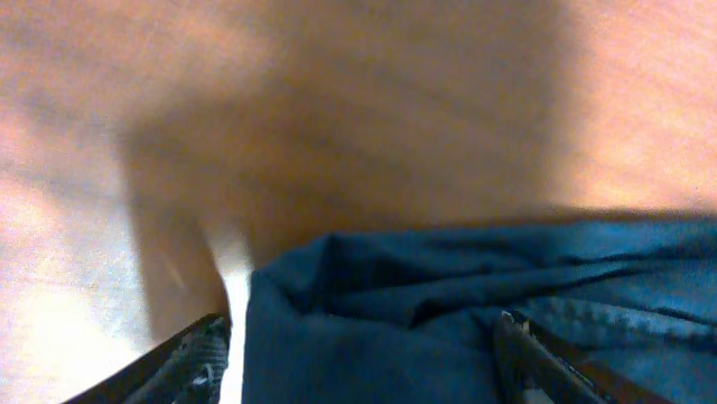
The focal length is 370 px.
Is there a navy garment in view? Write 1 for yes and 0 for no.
1

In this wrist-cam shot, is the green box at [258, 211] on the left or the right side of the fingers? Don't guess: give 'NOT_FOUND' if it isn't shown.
NOT_FOUND

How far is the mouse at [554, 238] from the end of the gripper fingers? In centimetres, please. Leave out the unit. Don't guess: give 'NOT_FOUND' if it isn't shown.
NOT_FOUND

